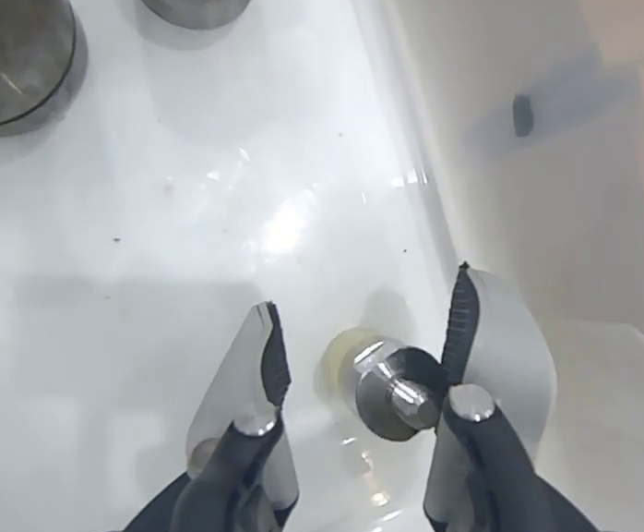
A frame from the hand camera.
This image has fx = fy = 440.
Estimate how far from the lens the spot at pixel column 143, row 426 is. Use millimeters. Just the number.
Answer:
143
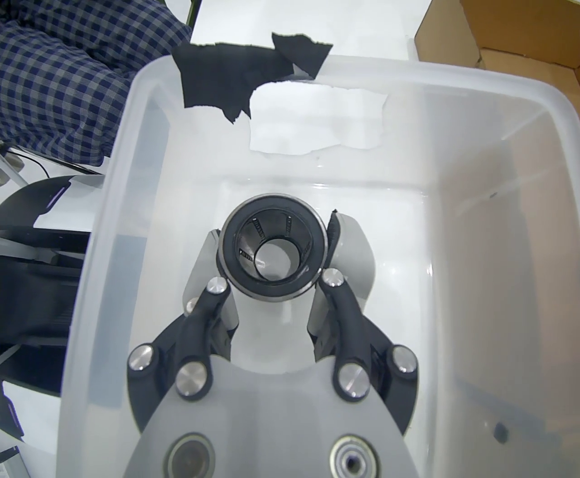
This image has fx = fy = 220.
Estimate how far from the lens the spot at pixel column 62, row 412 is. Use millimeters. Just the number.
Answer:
62
